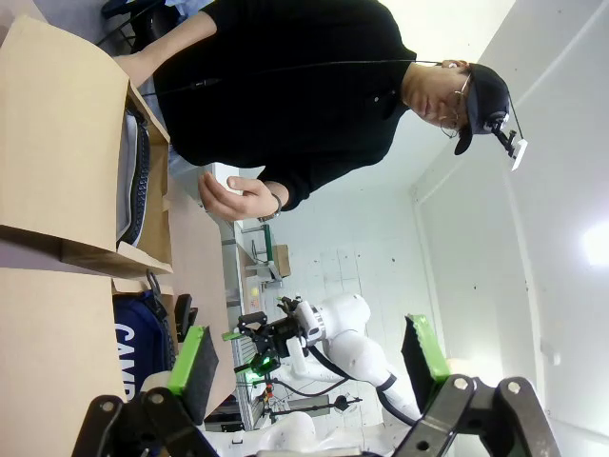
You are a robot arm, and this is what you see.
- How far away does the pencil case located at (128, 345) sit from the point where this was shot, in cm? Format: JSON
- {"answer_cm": 37.2}
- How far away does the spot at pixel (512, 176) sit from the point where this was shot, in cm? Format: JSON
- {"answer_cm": 220.2}
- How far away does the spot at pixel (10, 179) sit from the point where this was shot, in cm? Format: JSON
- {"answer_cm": 20.2}
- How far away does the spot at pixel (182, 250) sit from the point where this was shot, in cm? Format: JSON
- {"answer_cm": 79.2}
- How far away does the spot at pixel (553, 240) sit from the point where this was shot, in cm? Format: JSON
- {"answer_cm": 182.1}
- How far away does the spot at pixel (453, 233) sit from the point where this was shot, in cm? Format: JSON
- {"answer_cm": 311.9}
